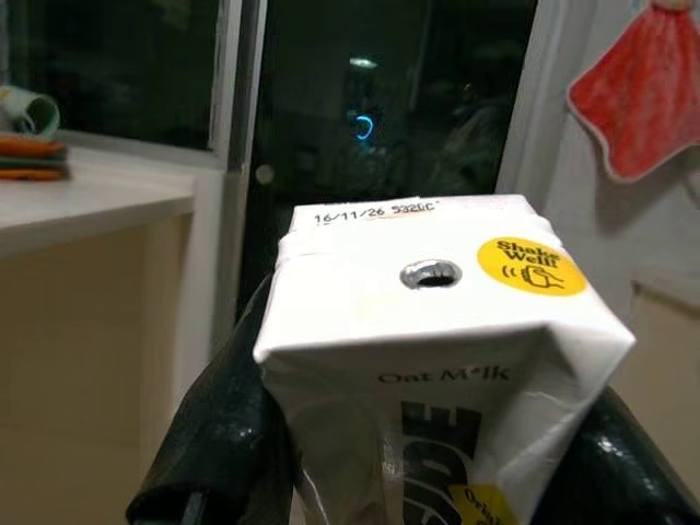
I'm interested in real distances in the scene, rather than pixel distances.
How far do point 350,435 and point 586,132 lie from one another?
3.060 ft

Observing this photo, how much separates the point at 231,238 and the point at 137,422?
17.80 inches

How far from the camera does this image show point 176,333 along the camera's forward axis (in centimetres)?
97.5

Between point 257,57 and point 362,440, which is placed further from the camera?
point 257,57

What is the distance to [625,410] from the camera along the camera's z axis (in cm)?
6.0

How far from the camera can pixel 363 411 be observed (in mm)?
60

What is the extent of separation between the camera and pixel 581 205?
0.860 metres

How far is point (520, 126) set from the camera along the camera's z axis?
0.968 metres

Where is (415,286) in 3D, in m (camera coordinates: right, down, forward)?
(0.009, 0.004, 0.060)

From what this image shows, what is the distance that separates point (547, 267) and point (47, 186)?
0.893 metres

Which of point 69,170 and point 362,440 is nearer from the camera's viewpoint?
point 362,440

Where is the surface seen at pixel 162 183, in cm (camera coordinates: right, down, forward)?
(-37.7, -15.2, 90.1)

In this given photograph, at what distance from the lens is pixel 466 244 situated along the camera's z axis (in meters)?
0.066

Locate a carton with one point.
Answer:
(438, 340)

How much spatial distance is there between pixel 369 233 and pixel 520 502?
0.045 meters

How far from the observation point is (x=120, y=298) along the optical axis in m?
0.834

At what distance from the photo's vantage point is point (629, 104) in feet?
2.605
